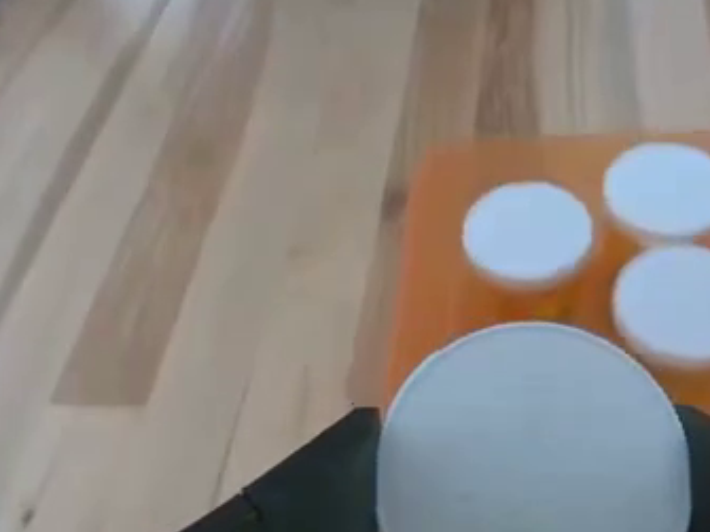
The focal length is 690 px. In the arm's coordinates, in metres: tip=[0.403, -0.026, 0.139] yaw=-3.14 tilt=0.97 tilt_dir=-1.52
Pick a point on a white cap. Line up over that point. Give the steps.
White cap: at (537, 484)
Where the gripper would land: (523, 432)
Error right in the picture ≈ 0.001 m
Error up in the picture ≈ -0.012 m
Picture right, in the arm's axes = (cos(yaw), sin(yaw)) = (cos(-3.14), sin(-3.14)) = (-1.000, -0.002)
Picture up, in the arm's axes = (-sin(yaw), cos(yaw)) = (0.002, -1.000)
Move = error right * picture right + error up * picture up = 0.001 * (-1.000, -0.002) + (-0.012) * (0.002, -1.000) = (-0.001, 0.012) m
New position = tip + move = (0.403, -0.026) + (-0.001, 0.012) = (0.402, -0.014) m
Length of the move = sqrt((-0.001)^2 + 0.012^2) = 0.012 m
Lined up already (within 0.02 m)? 0.012 < 0.02, so yes
